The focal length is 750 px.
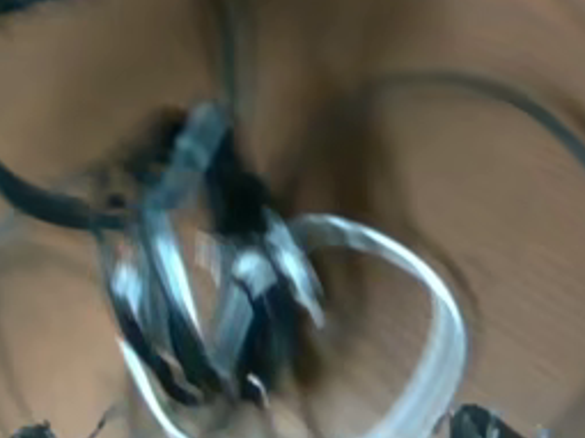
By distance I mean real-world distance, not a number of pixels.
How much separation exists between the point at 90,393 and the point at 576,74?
22.8 centimetres

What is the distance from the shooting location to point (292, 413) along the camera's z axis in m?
0.273

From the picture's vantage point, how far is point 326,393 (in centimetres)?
27.1

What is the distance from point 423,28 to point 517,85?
48 mm

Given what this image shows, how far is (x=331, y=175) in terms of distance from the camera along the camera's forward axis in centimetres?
30.2

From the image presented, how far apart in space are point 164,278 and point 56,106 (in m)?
0.210

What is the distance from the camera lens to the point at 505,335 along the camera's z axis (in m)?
0.256

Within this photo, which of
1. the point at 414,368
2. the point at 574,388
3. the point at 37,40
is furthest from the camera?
the point at 37,40

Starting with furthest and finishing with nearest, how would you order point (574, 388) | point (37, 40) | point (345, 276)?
point (37, 40), point (345, 276), point (574, 388)

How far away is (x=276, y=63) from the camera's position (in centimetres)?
33.3

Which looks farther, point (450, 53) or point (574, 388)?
point (450, 53)

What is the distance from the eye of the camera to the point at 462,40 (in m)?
0.302

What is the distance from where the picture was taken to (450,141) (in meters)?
0.289

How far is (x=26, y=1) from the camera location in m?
0.173

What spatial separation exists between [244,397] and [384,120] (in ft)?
0.401

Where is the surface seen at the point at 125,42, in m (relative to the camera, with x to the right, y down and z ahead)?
(-0.086, -0.091, 0.375)

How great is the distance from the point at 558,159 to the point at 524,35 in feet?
0.179

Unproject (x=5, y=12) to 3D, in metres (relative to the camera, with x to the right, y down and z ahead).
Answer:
(-0.069, -0.049, 0.172)

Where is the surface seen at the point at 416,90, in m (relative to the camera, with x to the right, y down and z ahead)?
(0.049, -0.051, 0.302)

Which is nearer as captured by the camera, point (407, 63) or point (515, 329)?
point (515, 329)

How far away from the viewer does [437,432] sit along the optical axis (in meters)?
0.253

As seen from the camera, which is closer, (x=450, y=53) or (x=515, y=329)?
(x=515, y=329)
